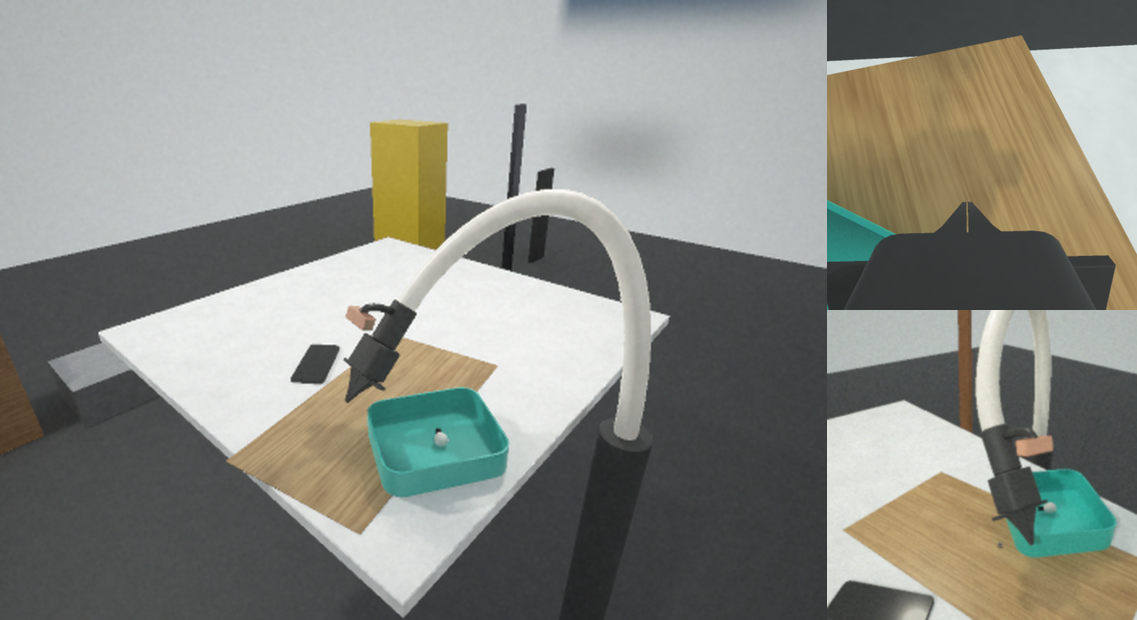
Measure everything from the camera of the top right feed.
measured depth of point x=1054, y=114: 26.0 cm
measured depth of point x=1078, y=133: 25.8 cm
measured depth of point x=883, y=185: 21.1 cm
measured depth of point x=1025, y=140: 24.5 cm
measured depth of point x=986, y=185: 22.4 cm
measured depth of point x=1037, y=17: 151.6 cm
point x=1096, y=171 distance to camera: 24.6 cm
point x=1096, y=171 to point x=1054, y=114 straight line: 6.7 cm
